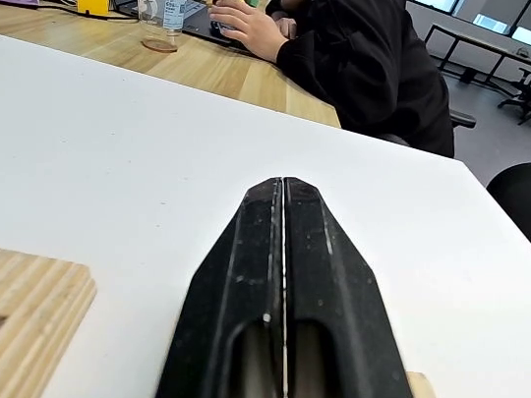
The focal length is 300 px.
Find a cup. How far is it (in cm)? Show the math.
Pixel: (161, 9)
Endpoints: (138, 8), (184, 8)
Apparent span = 184 - 138 = 46 px
Physical span ≈ 8.2 cm
Depth = focal length × physical span / apparent span = 300 × 8.2 / 46 = 53.5 cm
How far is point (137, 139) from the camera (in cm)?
30.3
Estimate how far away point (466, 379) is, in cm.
19.7
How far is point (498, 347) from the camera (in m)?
0.227
